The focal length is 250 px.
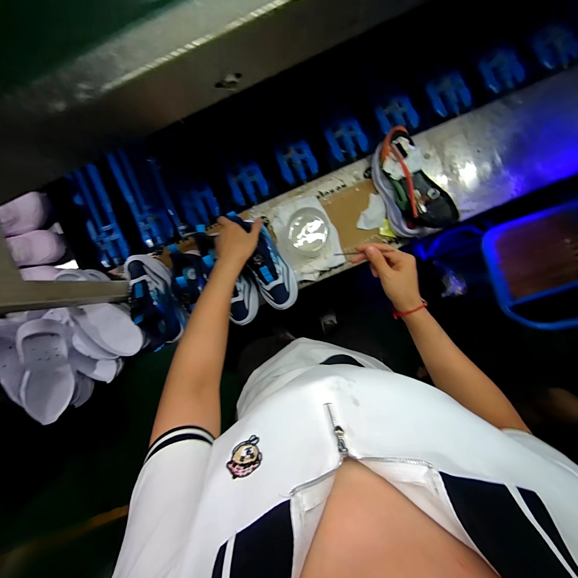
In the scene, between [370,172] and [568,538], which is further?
[370,172]

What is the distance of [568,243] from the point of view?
0.855 m

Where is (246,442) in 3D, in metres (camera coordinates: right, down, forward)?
(-0.037, 0.135, 0.216)

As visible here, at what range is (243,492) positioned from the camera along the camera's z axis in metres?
0.184

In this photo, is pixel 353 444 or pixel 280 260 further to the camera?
pixel 280 260

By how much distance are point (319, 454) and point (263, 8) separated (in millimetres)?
413

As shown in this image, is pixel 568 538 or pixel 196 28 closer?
pixel 568 538

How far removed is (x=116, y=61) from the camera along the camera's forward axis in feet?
0.794

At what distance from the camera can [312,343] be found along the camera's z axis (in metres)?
0.461

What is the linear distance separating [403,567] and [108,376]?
27.93 inches

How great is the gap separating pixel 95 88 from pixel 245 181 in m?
0.411

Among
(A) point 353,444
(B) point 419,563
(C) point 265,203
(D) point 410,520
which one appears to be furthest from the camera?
(C) point 265,203

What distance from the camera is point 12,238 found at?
22.82 inches

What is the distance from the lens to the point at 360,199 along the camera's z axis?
1.979 feet

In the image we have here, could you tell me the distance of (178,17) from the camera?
0.774 ft

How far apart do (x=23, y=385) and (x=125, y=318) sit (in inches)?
9.55

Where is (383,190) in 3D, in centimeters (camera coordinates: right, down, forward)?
(22.5, -23.6, 58.4)

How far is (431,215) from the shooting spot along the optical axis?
0.542m

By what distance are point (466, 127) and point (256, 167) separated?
1.736ft

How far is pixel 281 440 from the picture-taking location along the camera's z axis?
0.712 feet

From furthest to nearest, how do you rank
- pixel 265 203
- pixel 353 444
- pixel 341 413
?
pixel 265 203 > pixel 341 413 > pixel 353 444

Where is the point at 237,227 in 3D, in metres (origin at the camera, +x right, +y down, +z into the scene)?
(-0.096, -0.115, 0.458)

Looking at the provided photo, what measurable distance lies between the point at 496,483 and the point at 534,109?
872 millimetres
